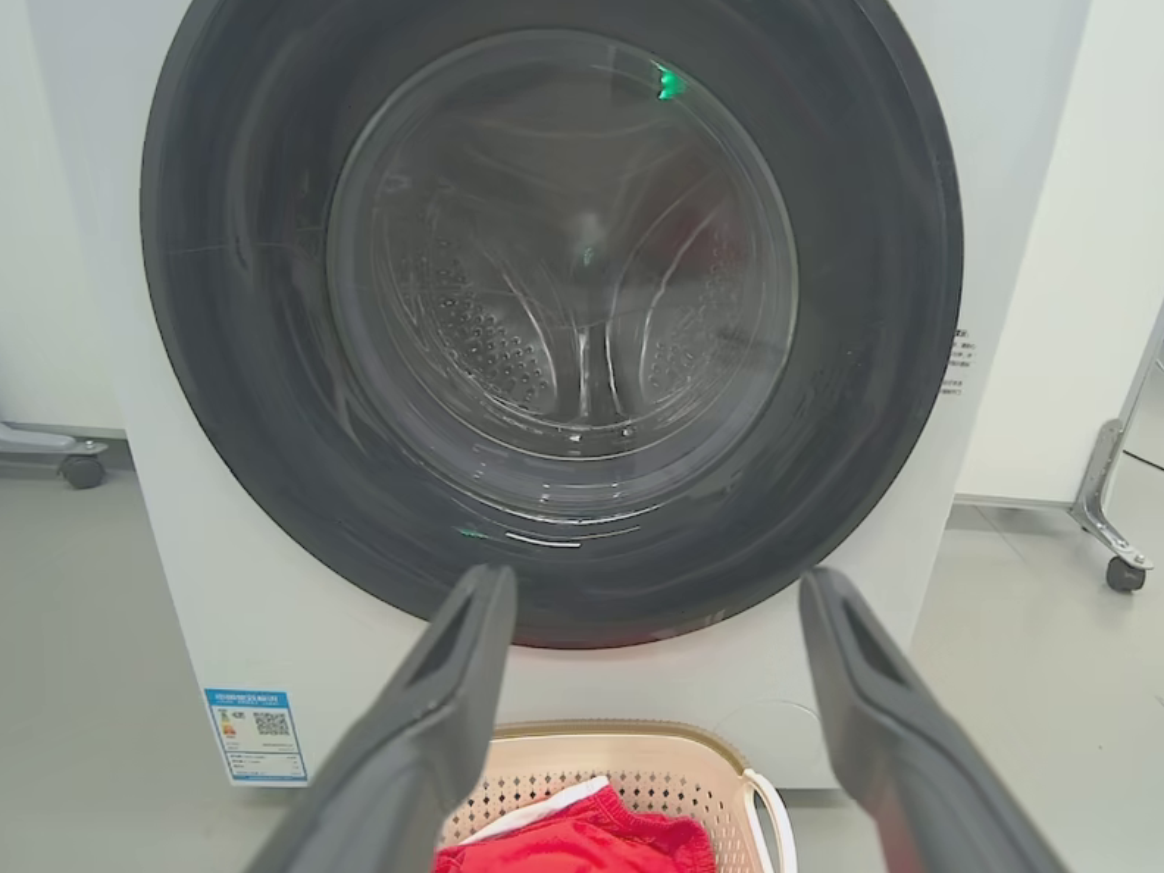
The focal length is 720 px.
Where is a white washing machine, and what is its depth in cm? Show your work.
Pixel: (554, 266)
Edge pixels: (113, 369), (983, 369)
Size in the image = 983 - 113 = 870 px
True size ≈ 53.1 cm
Depth = focal length * true size / size in the image = 720 * 53.1 / 870 = 43.9 cm
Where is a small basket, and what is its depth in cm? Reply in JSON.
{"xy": [678, 773], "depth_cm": 55.6}
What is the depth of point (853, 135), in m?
0.375
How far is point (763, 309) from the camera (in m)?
0.444
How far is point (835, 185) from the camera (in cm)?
39.1
